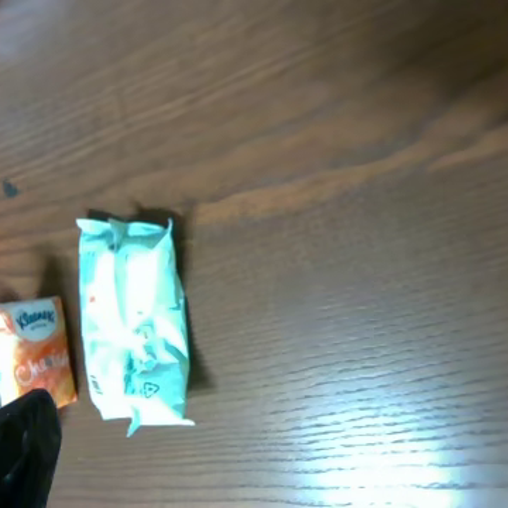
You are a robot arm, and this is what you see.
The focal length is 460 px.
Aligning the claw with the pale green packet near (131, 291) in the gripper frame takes 8.5 cm to the left and 5.9 cm down.
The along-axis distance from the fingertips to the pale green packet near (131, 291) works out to 15.9 cm.
